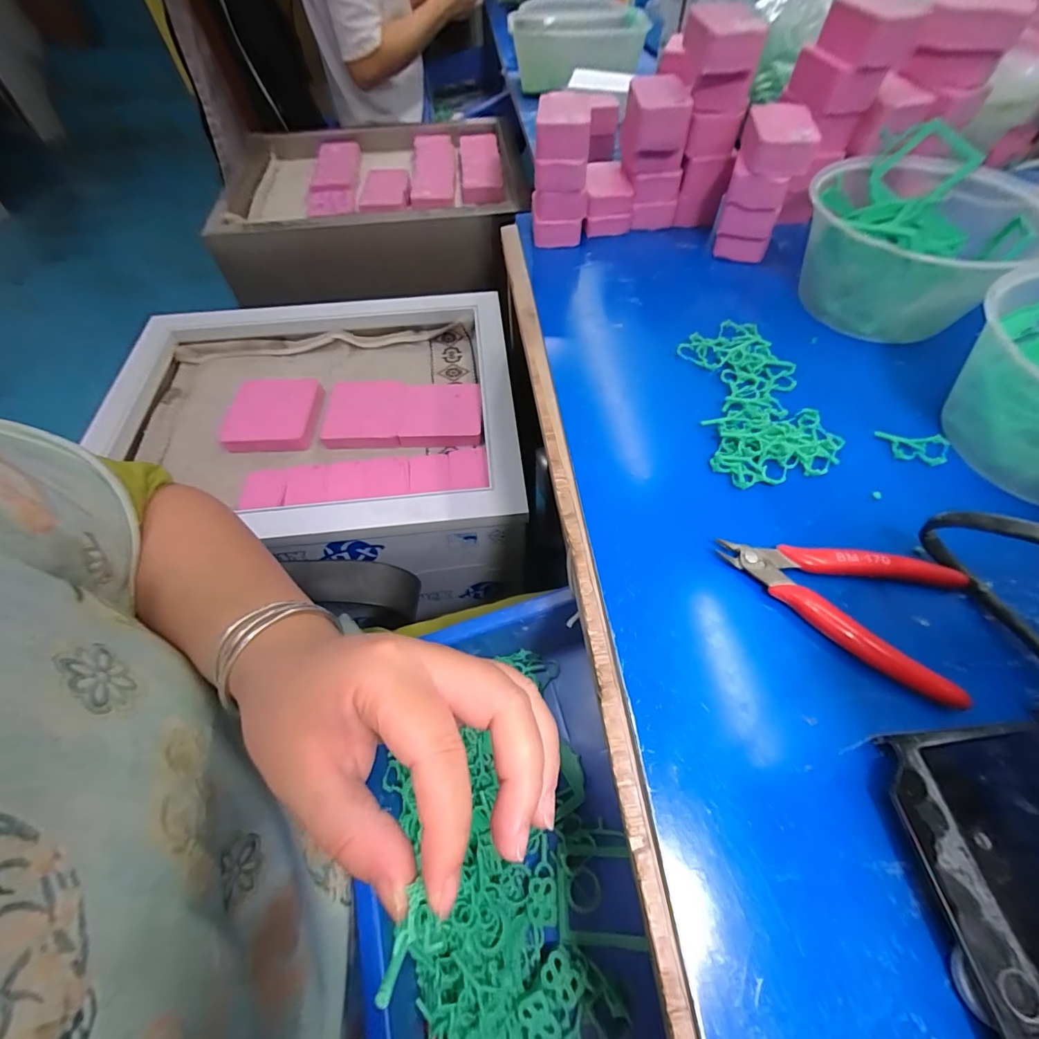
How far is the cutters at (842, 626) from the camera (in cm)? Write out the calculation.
Edges: (716, 540), (968, 707)
True size ≈ 16.1 cm
Size in the image = √((968 - 716)² + (707 - 540)²) = 302 px
Focal length ≈ 450 px
Depth = focal length × true size / size in the image = 450 × 16.1 / 302 = 24.0 cm
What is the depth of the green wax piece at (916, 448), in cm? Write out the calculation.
Edges: (875, 437), (947, 440)
True size ≈ 4.7 cm
Size in the image = √((947 - 875)² + (440 - 437)²) = 72 px
Depth = focal length × true size / size in the image = 450 × 4.7 / 72 = 29.4 cm
